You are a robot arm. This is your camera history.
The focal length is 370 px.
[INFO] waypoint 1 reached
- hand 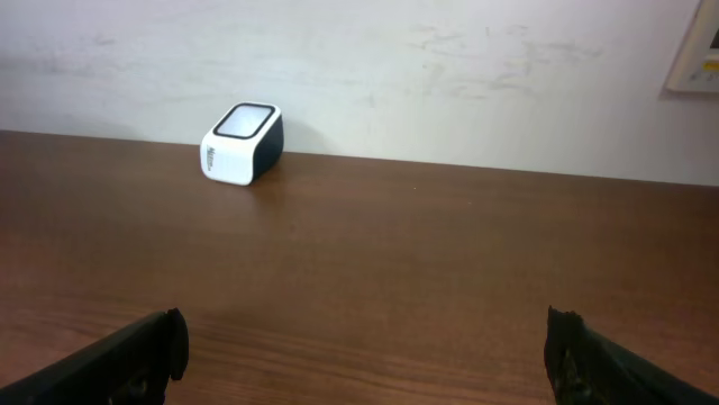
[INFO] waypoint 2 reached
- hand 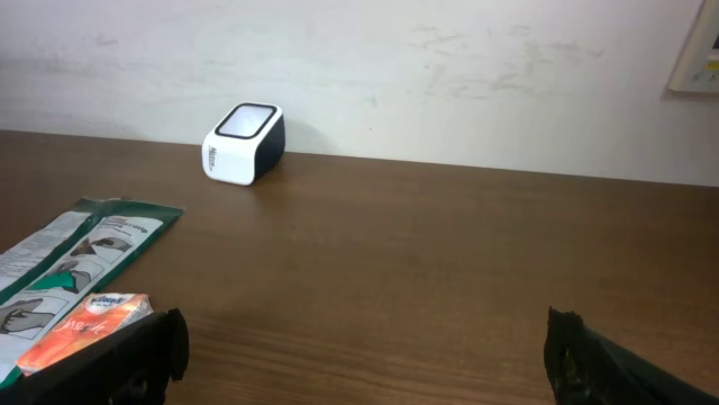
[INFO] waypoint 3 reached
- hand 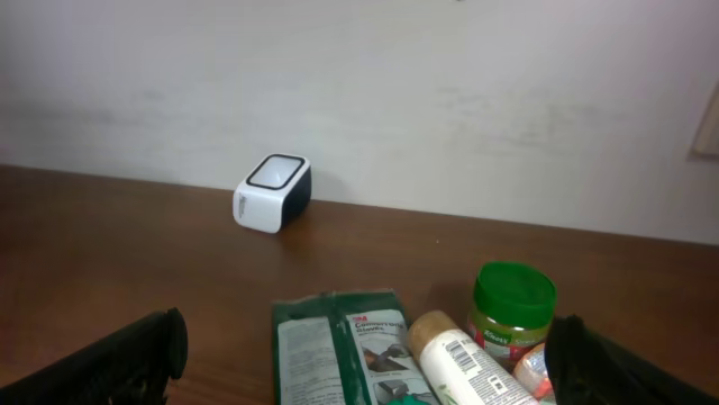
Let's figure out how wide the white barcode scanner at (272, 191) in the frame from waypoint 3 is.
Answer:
12.7 centimeters
